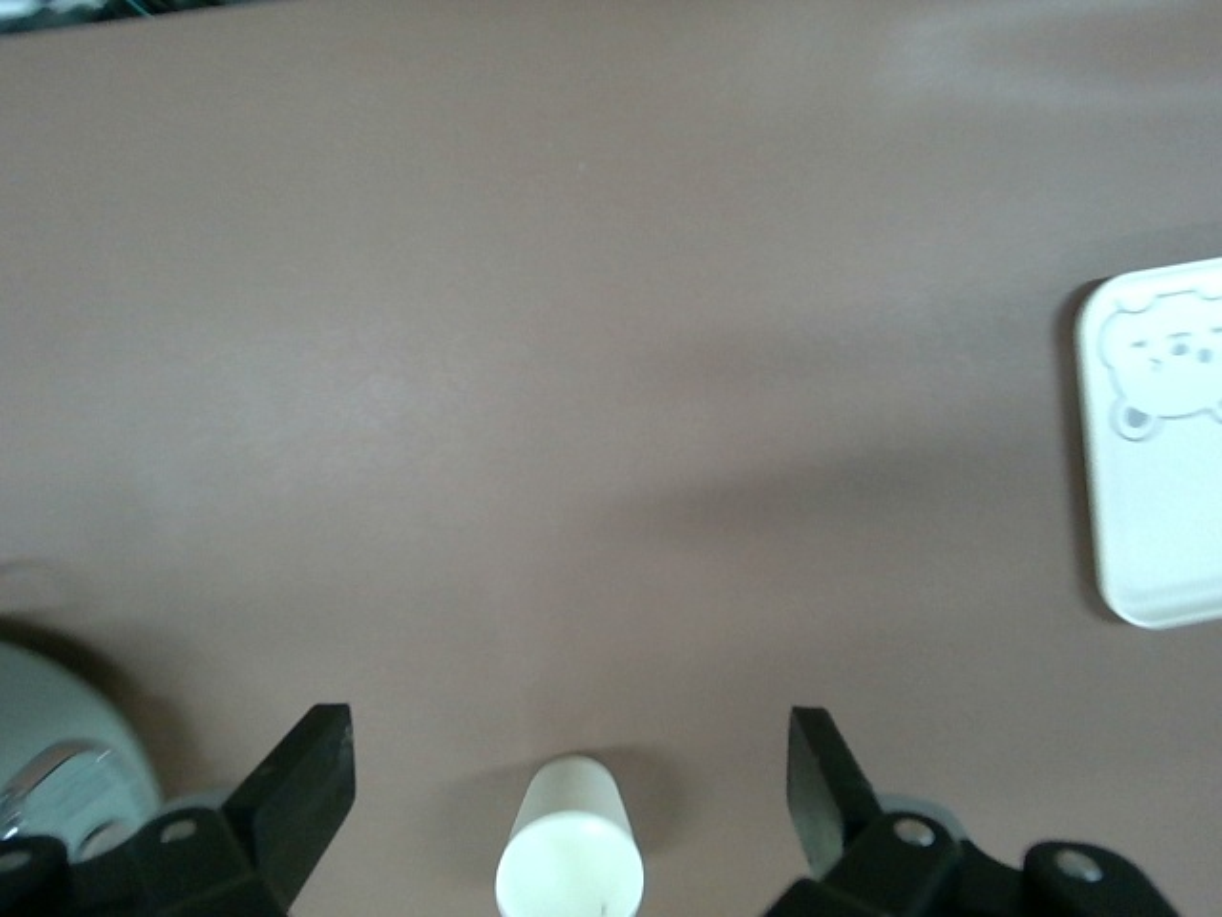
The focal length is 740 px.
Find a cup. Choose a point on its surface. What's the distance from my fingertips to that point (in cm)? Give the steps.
Where the fingertips would meet: at (570, 746), depth ≈ 16.4 cm
Cup: at (569, 860), depth ≈ 38.6 cm
Ahead = object depth − fingertip depth = 38.6 − 16.4 = 22.2 cm
Right of the fingertips ≈ -1.4 cm
Down from the fingertips ≈ 14.5 cm
Total distance = √(ahead² + right² + down²) = √(22.2² + (-1.4)² + 14.5²) = 26.6 cm
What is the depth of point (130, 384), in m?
0.43
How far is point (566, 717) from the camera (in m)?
0.46
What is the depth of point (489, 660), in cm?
45.7
